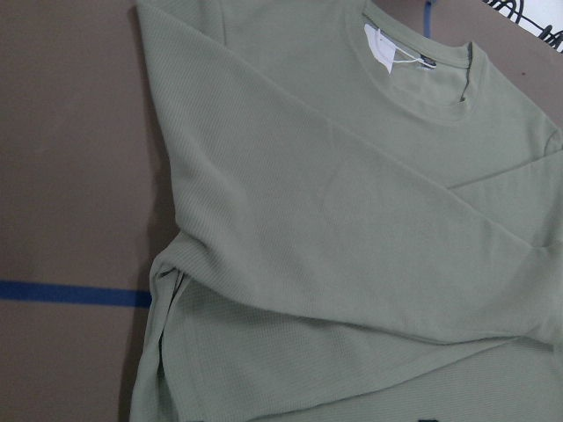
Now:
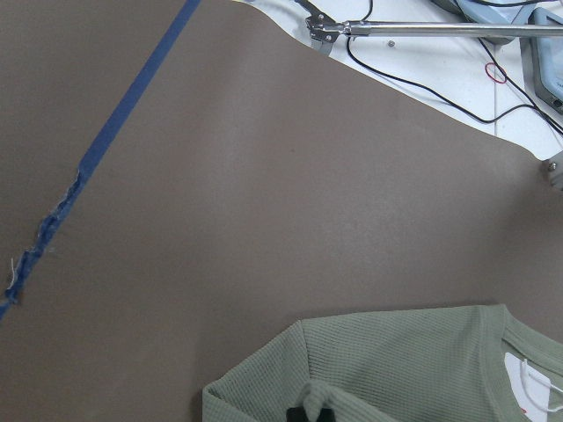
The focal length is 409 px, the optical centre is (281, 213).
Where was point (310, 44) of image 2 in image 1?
out of view
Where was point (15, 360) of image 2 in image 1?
out of view
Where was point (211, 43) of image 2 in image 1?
out of view
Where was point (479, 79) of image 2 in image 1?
out of view
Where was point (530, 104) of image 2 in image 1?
out of view
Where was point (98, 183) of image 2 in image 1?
out of view
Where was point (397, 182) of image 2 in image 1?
out of view
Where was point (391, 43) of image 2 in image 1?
out of view
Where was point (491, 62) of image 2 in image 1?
out of view
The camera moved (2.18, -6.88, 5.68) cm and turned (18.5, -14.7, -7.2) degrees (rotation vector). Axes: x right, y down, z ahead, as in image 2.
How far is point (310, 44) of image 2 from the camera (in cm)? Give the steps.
Match in image 1: out of view, so can't triangulate
Depth ≈ 52.1 cm
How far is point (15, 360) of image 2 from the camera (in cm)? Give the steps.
Match in image 1: out of view, so can't triangulate
Depth ≈ 20.0 cm
